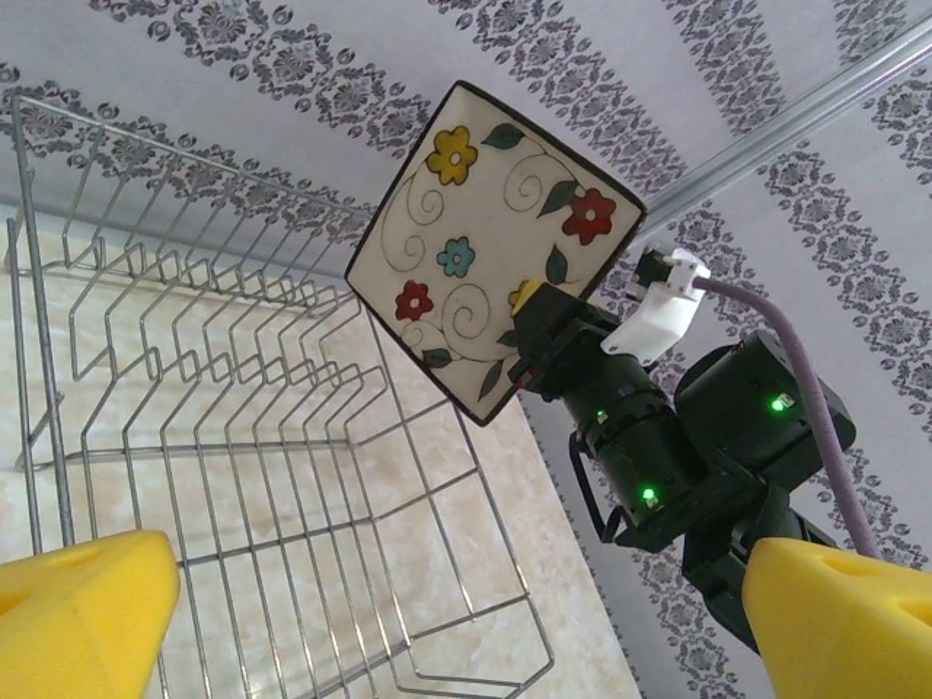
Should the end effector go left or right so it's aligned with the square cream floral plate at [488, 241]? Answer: right
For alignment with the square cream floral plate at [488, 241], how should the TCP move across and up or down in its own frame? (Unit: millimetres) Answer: 22 millimetres right, 51 millimetres down
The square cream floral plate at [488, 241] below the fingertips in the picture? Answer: no
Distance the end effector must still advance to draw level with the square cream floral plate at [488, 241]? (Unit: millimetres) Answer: 393 millimetres
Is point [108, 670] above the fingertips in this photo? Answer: no
